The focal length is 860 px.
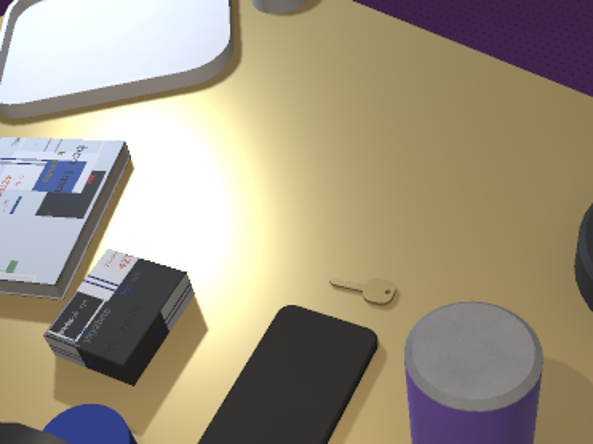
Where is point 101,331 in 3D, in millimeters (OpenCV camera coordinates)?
(-139, 78, 604)

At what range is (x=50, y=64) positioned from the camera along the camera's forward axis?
35.00 inches

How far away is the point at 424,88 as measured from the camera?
0.774 metres

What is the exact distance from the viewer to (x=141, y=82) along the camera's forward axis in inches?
32.33

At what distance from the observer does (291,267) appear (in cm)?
65.7

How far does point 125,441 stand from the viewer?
1.704 feet

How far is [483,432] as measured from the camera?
0.438 metres

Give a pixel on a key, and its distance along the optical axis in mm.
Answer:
[370, 289], 628 mm

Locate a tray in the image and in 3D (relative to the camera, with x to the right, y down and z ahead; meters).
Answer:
(114, 35), at (-0.193, -0.197, 0.905)

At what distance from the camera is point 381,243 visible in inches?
26.01

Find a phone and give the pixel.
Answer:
(278,416)

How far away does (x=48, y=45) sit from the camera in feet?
3.000
